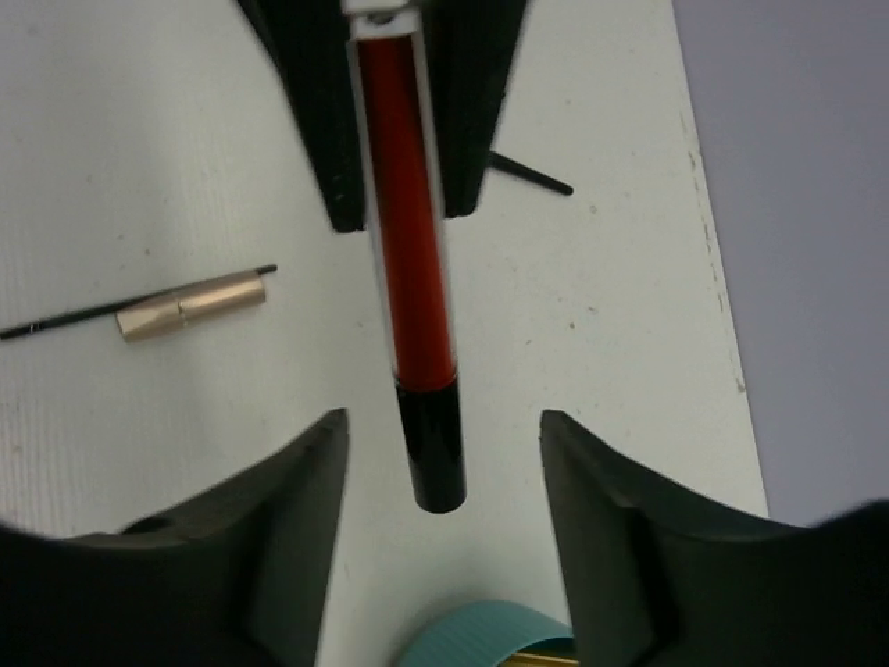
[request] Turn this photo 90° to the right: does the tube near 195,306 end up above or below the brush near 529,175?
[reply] Above.
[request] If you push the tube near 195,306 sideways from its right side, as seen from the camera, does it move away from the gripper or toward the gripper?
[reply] Away from the gripper.
